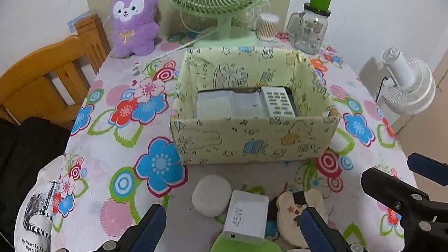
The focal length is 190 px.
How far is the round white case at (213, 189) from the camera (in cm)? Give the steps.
Physical size ≈ 5.4 cm
Endpoints: (203, 215), (220, 175)
Size in the image = √((220 − 203)² + (215 − 175)²) = 43 px
Distance = focal length × physical size ÷ size in the image = 190 × 5.4 ÷ 43 = 23.9 cm
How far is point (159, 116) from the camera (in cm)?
31.2
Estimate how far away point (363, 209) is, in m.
0.243
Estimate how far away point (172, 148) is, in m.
0.282
